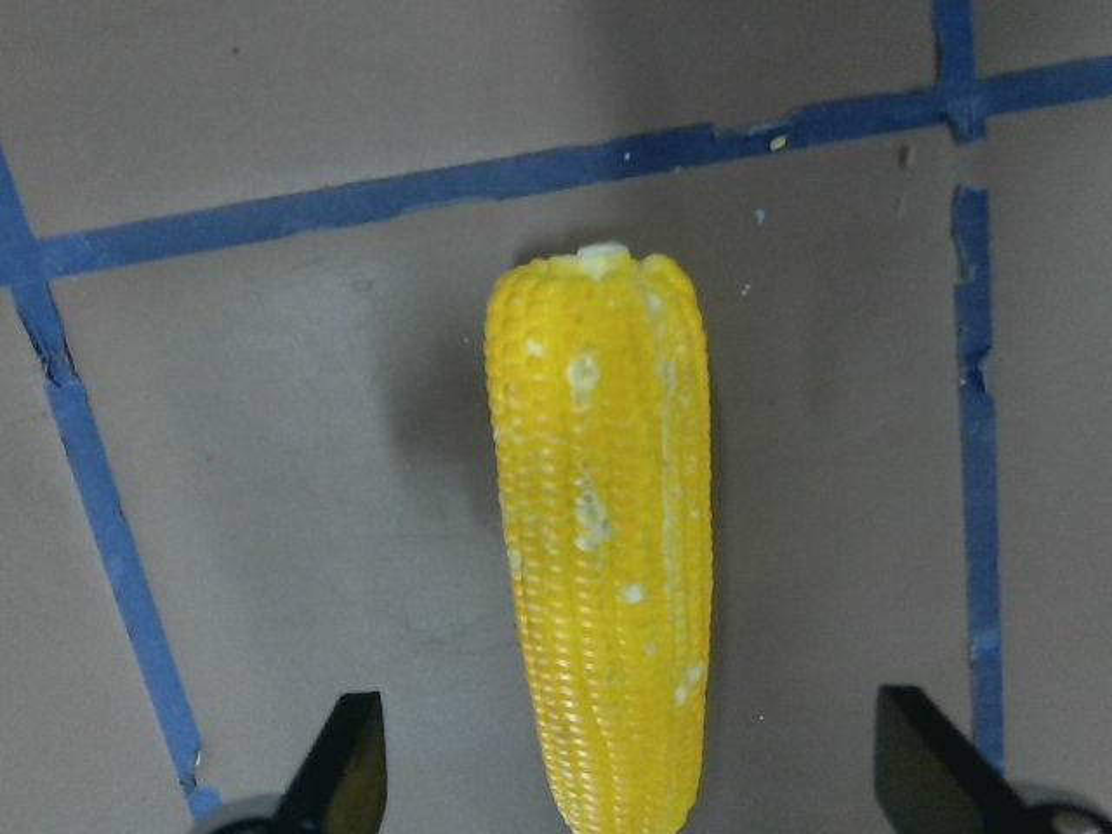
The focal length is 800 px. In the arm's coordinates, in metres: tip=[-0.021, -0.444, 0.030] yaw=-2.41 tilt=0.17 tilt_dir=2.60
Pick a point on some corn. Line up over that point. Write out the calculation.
Corn: at (596, 343)
Where the gripper would land: (619, 688)
Error right in the picture ≈ -0.005 m
Error up in the picture ≈ 0.073 m
Picture right, in the arm's axes = (cos(yaw), sin(yaw)) = (cos(-2.41), sin(-2.41)) = (-0.744, -0.668)
Picture up, in the arm's axes = (-sin(yaw), cos(yaw)) = (0.668, -0.744)
Move = error right * picture right + error up * picture up = -0.005 * (-0.744, -0.668) + 0.073 * (0.668, -0.744) = (0.052, -0.051) m
New position = tip + move = (-0.021, -0.444) + (0.052, -0.051) = (0.031, -0.495) m
Distance to move = sqrt(0.052^2 + (-0.051)^2) = 0.073 m
Lined up to begin with (within 0.02 m)? 0.073 >= 0.02, so no
